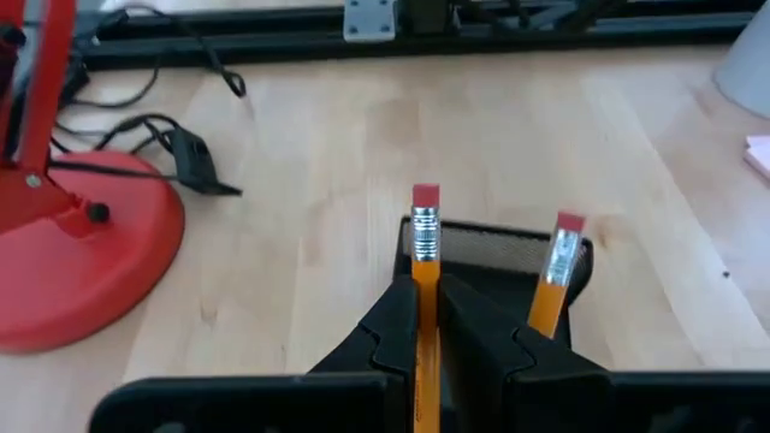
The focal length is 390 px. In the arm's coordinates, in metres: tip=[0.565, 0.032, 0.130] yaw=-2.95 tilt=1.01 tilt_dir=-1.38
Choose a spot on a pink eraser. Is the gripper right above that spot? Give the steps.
Pink eraser: pixel (426, 190)
Spot straight below the gripper: (424, 288)
Offset right in the picture ≈ 0.001 m
Offset up in the picture ≈ 0.019 m
Picture right, in the arm's axes = (cos(yaw), sin(yaw)) = (cos(-2.95), sin(-2.95)) = (-0.982, -0.190)
Picture up, in the arm's axes = (-sin(yaw), cos(yaw)) = (0.190, -0.982)
Move = offset right · picture right + offset up · picture up = 0.001 · (-0.982, -0.190) + 0.019 · (0.190, -0.982) = (0.003, -0.019) m
New position = tip + move = (0.565, 0.032) + (0.003, -0.019) = (0.568, 0.013) m
Distance to move = √(0.003² + (-0.019)²) = 0.019 m
Lined up (within 0.02 m)? 0.019 < 0.02, so yes
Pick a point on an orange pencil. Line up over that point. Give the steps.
Orange pencil: pixel (426, 223)
Spot straight below the gripper: (424, 288)
Offset right in the picture ≈ 0.001 m
Offset up in the picture ≈ 0.011 m
Picture right, in the arm's axes = (cos(yaw), sin(yaw)) = (cos(-2.95), sin(-2.95)) = (-0.982, -0.190)
Picture up, in the arm's axes = (-sin(yaw), cos(yaw)) = (0.190, -0.982)
Move = offset right · picture right + offset up · picture up = 0.001 · (-0.982, -0.190) + 0.011 · (0.190, -0.982) = (0.001, -0.011) m
New position = tip + move = (0.565, 0.032) + (0.001, -0.011) = (0.566, 0.021) m
Distance to move = √(0.001² + (-0.011)²) = 0.011 m
Lined up to begin with (within 0.02 m)? 0.011 < 0.02, so yes
